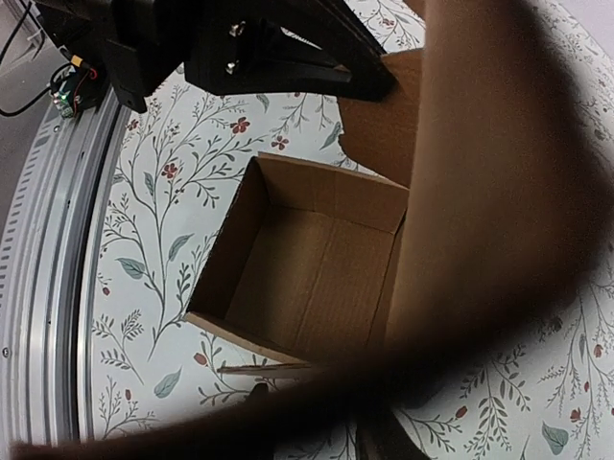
Could you check if pixel 245,293 is closer to the camera than 100 mm? Write 1 for yes and 0 for no. -> 0
Check whether the distance from the camera to pixel 23,223 is below 120 mm. Write 1 for yes and 0 for no. -> 0
Is pixel 237,393 less than 83 mm from the camera? Write 1 for yes and 0 for no. -> 0
what is distance between pixel 196,404 and pixel 237,393
A rough figure will do. -> 33 mm
Pixel 196,404 is it farther from camera than pixel 141,247? Write 1 for yes and 0 for no. -> 0
